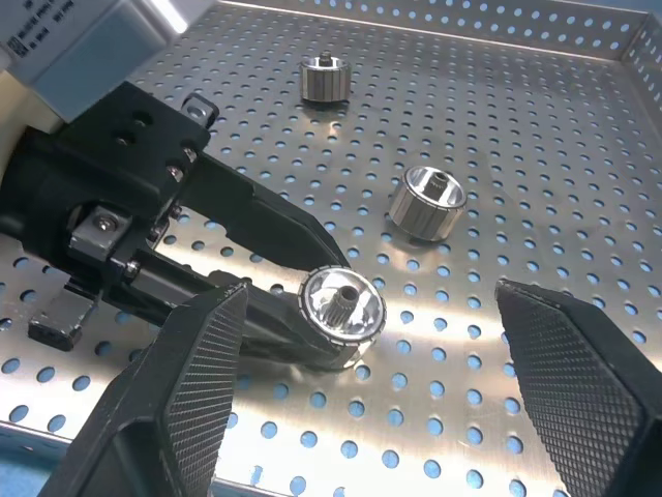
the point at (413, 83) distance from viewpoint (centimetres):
33.5
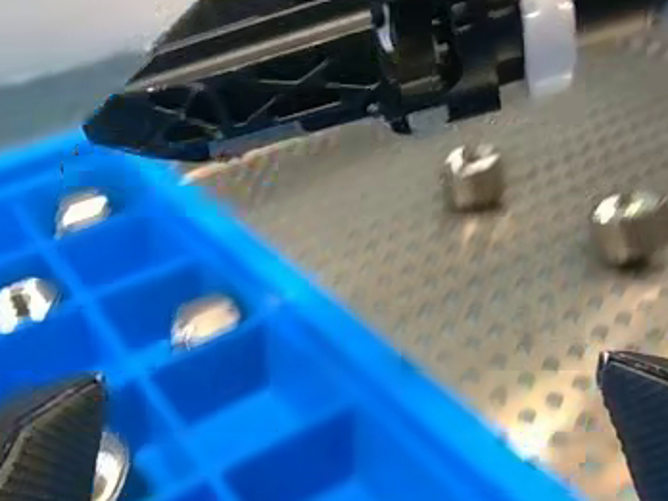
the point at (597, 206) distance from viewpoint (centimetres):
39.1
